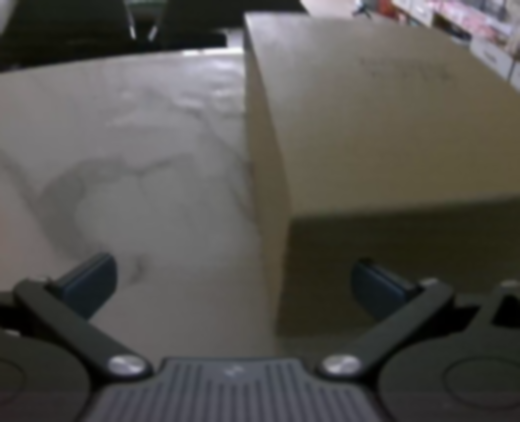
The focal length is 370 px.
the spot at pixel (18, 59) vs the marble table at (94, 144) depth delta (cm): 48.3
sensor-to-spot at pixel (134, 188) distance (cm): 30.6
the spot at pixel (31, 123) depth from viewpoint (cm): 37.1
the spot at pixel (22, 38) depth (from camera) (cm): 80.3
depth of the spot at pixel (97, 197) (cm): 29.7
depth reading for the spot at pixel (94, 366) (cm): 6.0
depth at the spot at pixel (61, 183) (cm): 30.6
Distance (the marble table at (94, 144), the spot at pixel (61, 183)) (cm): 6.1
